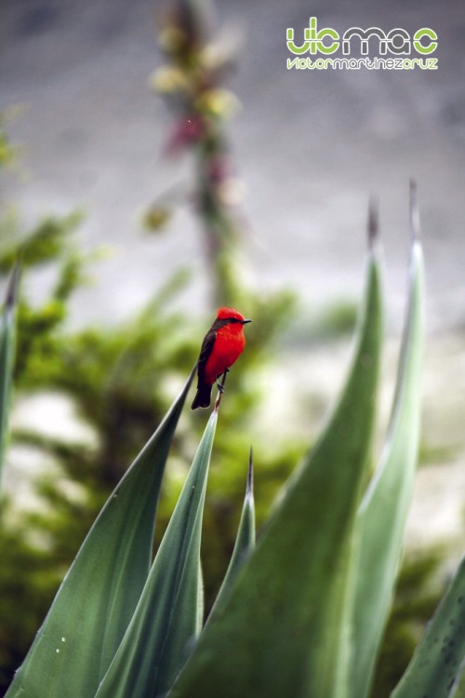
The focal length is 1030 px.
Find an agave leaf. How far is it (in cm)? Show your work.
Position in the image: (240, 543)
Opposite edges: (210, 620), (251, 450)
Apparent size = √((251 - 210)² + (620 - 450)²) = 175 px
Actual size ≈ 21.0 cm
Distance from the camera = focal length × actual size / apparent size = 1030 × 21.0 / 175 = 123.6 cm
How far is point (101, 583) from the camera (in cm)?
126.0
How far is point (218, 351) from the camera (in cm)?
110.3
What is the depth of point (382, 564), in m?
1.093
